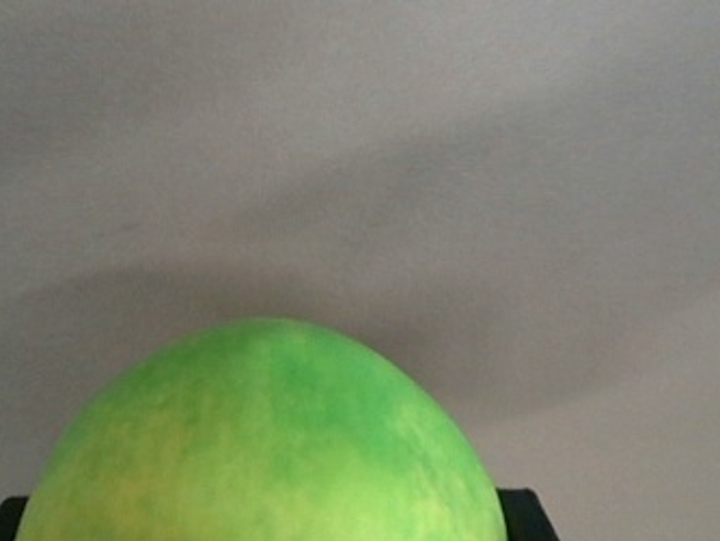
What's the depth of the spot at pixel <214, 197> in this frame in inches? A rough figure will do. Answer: It's about 8 inches away.
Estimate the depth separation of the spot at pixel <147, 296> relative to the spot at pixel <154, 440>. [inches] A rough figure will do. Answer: 3 inches more distance.
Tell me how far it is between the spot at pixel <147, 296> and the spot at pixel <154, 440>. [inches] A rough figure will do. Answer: About 4 inches.
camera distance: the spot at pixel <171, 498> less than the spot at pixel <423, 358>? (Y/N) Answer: Y.
